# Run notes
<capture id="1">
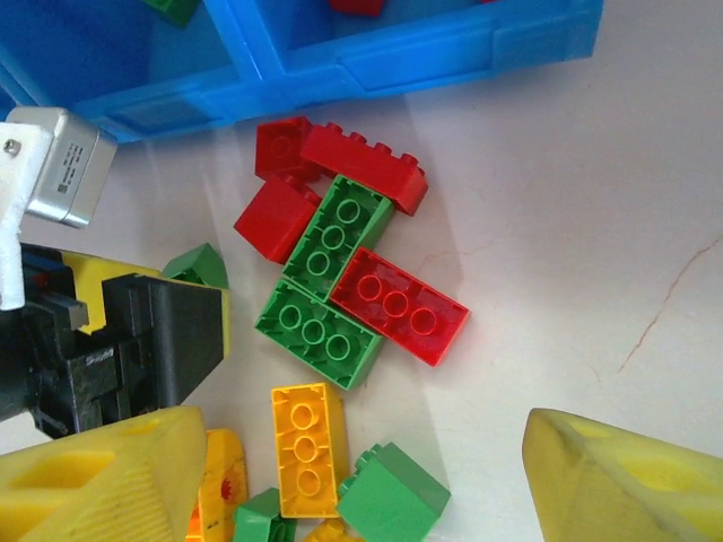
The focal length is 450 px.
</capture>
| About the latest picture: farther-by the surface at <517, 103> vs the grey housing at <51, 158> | 67 mm |
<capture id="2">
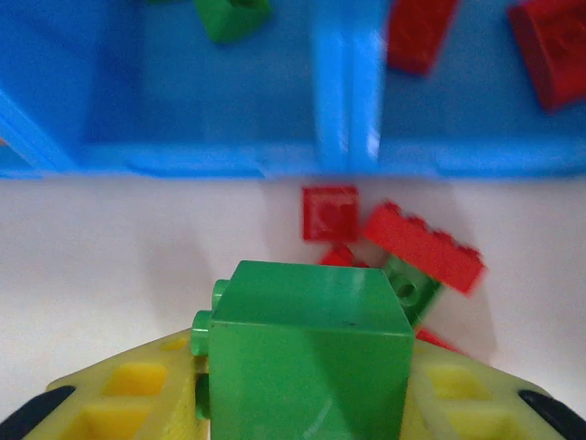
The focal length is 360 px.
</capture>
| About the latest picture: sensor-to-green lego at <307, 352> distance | 67 mm |
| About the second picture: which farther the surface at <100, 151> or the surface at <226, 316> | The surface at <100, 151> |
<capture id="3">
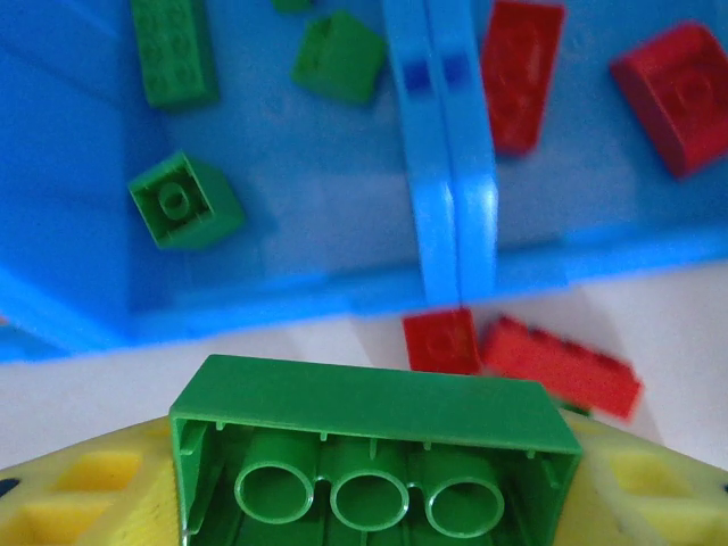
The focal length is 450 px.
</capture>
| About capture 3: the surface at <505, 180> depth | 219 mm |
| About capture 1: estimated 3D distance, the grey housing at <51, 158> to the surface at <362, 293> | 142 mm |
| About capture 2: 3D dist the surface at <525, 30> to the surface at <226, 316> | 221 mm |
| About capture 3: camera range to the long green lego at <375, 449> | 70 mm |
